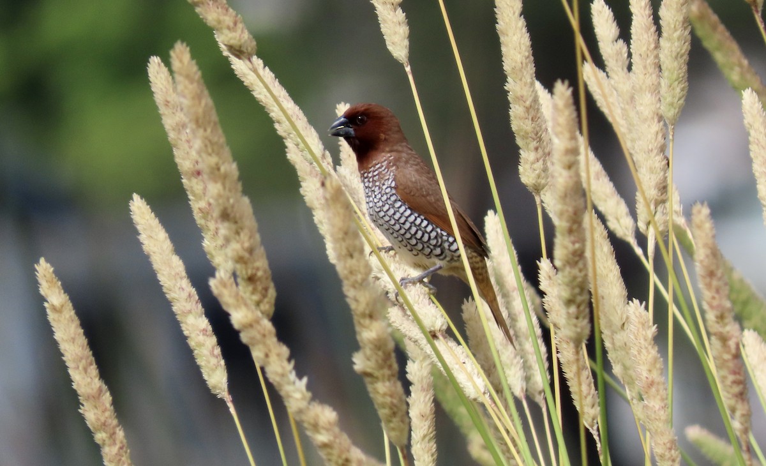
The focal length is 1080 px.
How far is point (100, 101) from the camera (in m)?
0.514
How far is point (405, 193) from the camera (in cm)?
41.4
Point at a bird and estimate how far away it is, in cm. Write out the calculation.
Location: (411, 202)
Opposite edges: (347, 110), (508, 340)
Span in the image = sqrt((508 - 347)^2 + (340 - 110)^2) = 281 px
Actual span ≈ 10.8 cm
Distance from the camera = focal length * actual span / span in the image = 1080 * 10.8 / 281 = 41.5 cm
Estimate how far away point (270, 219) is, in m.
0.512
